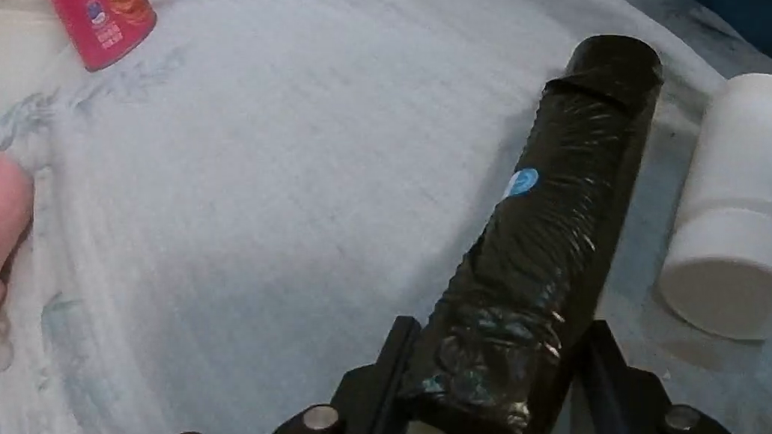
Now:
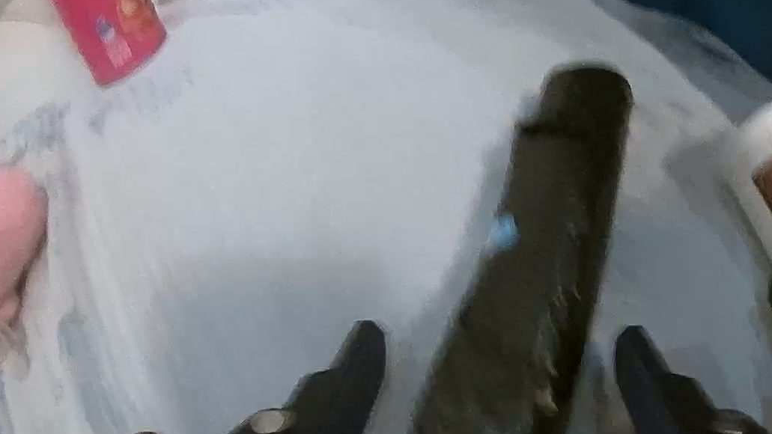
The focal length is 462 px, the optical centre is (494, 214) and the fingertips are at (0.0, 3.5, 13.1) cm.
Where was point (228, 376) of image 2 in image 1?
[219, 363]
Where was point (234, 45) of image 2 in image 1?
[226, 25]
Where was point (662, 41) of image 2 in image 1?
[660, 17]
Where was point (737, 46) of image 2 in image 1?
[735, 22]
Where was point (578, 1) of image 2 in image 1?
out of view
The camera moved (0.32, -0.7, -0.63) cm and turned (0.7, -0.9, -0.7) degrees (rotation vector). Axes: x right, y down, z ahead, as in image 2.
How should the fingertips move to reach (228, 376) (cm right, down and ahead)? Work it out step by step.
Match in image 1: (219, 363)
Lens distortion: too large to triangulate
Depth by eye ≈ 12.9 cm
Right of the camera ≈ -8.9 cm
Down from the camera ≈ 5.4 cm
From the fingertips = (right, down, depth) - fingertips = (-8.9, 5.4, 12.9) - (0.0, 3.5, 13.1) = (-8.9, 1.9, -0.2) cm
Would closing now pinch that exact spot? no
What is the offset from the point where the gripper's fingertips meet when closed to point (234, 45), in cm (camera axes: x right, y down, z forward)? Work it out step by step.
Match in image 1: (226, 25)
Lens distortion: too large to triangulate
Depth by eye ≈ 23.4 cm
Right of the camera ≈ -15.8 cm
Down from the camera ≈ -10.3 cm
From the fingertips = (right, down, depth) - fingertips = (-15.8, -10.3, 23.4) - (0.0, 3.5, 13.1) = (-15.8, -13.8, 10.3) cm
Would closing now pinch that exact spot? no
